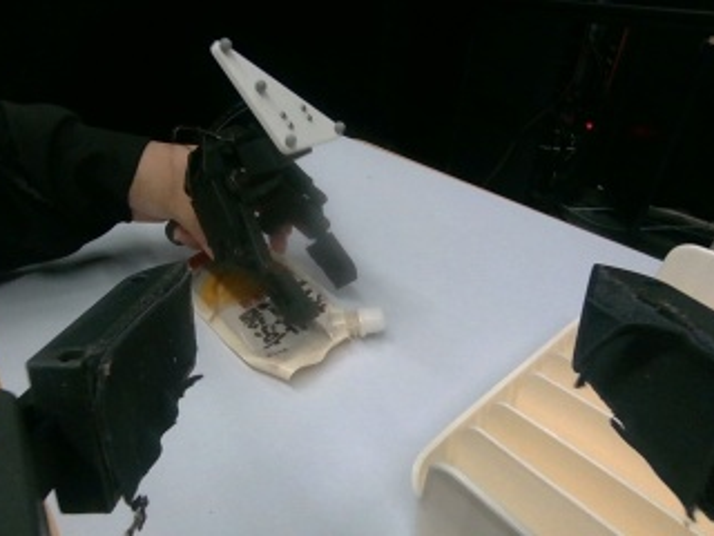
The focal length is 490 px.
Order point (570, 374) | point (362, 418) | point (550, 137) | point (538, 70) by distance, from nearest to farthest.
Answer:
point (570, 374), point (362, 418), point (538, 70), point (550, 137)

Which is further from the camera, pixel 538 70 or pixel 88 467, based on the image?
pixel 538 70

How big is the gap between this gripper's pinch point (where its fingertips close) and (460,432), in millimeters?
138

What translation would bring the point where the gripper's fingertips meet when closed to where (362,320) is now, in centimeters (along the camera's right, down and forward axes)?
(0.0, 2.8, 22.1)

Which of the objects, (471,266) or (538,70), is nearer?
(471,266)

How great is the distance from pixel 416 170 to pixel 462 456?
0.456 meters

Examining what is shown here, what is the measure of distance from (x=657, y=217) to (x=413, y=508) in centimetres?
220.0

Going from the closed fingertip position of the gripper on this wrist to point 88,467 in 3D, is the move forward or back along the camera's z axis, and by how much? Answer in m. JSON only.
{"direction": "back", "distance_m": 0.046}

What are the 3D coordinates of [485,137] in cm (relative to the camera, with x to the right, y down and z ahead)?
(42.8, -43.7, 164.1)

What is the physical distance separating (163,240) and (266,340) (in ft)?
0.619

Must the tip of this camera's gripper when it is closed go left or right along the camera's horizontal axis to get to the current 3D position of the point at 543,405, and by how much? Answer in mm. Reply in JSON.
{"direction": "right", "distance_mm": 89}

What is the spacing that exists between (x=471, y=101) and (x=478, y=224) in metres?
1.220

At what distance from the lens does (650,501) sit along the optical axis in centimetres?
18.2

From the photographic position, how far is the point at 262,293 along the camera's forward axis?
355 mm

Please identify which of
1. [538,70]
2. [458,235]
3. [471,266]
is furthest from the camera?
[538,70]

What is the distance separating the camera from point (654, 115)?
1935 millimetres

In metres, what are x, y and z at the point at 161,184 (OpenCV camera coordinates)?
(-0.146, -0.063, 0.355)

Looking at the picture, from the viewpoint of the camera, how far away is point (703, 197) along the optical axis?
197.8cm

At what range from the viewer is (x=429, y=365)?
330mm

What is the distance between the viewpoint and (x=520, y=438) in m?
0.219

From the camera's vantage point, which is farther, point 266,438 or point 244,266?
point 244,266

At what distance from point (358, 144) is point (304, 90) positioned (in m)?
0.741

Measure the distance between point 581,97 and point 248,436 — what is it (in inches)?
78.64

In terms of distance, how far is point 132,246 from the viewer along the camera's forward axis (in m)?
0.438

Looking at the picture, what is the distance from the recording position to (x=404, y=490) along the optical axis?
0.252 m

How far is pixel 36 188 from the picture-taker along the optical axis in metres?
0.338

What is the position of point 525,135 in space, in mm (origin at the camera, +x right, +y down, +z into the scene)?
(547, -432, 1599)
